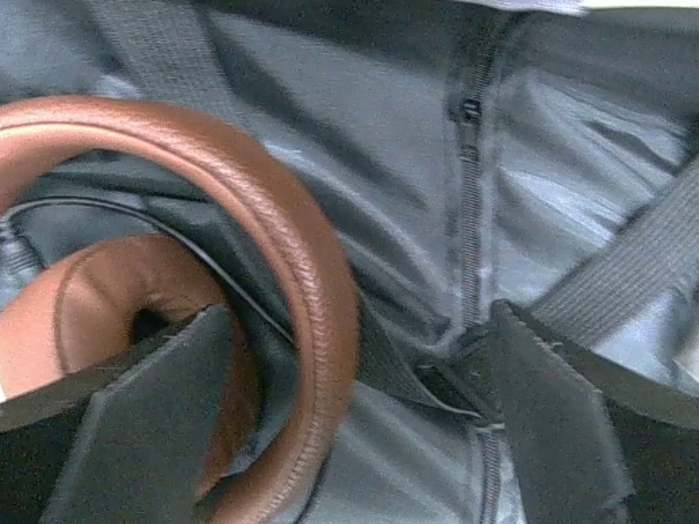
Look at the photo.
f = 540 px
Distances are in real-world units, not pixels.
Q1. What distance separates the spot at pixel (x=198, y=284) from the spot at pixel (x=12, y=327)? Tell me briefly.
A1. About 1.8 inches.

Q2. Who is nearer to the camera, the spot at pixel (x=675, y=26) or the spot at pixel (x=653, y=192)? Tell me briefly.
A2. I'd say the spot at pixel (x=675, y=26).

Q3. What's the distance from my viewpoint to the spot at pixel (x=12, y=327)? Tell me briefly.
A3. It's 5.0 inches away.

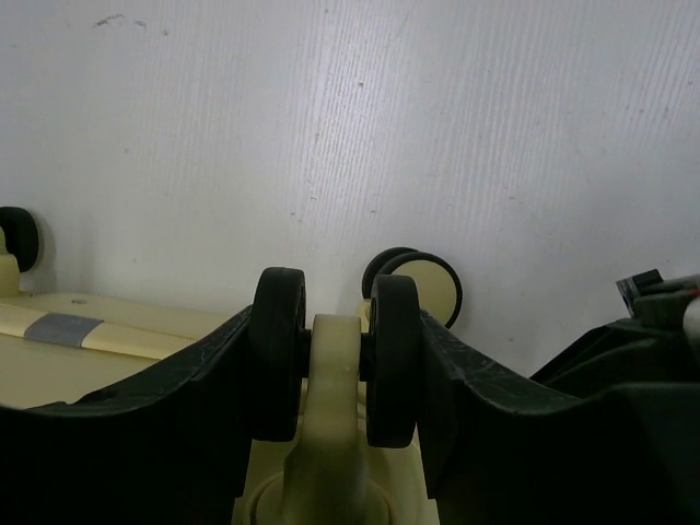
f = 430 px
Q4. What distance separates the spot at pixel (x=374, y=442) from the spot at pixel (x=197, y=74)? Tell me briefly.
A4. About 11.6 inches.

Q5. Who is nearer to the camera, the spot at pixel (x=345, y=45) or the spot at pixel (x=374, y=442)? Tell me briefly.
A5. I'd say the spot at pixel (x=374, y=442).

Q6. What's the distance from my viewpoint to the spot at pixel (x=474, y=206)? Tell me briefly.
A6. It's 11.4 inches away.

